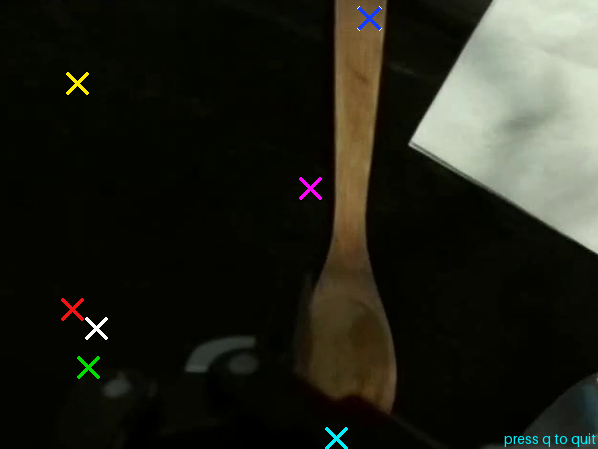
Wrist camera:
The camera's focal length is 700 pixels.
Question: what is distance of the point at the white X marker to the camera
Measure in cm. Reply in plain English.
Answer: Depth: 30.8cm.

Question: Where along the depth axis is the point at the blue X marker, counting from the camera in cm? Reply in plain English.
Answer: I'd say 25.5cm.

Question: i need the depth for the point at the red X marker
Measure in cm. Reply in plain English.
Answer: The camera is 30.6cm from the point at the red X marker.

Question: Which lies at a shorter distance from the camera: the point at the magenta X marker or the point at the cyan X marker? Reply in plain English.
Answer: Going with the point at the cyan X marker.

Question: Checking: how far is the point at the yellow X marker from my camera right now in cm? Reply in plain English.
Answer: That's 27.4cm.

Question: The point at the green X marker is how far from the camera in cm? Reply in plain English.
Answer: Estimated at 31.5cm.

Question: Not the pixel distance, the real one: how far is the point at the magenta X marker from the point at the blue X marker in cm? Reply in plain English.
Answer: 7.1cm or so.

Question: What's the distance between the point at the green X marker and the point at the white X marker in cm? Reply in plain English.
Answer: Estimated: 1.9cm.

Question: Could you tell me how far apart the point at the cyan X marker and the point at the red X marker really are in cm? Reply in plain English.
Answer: Roughly 23.8cm in a straight line.

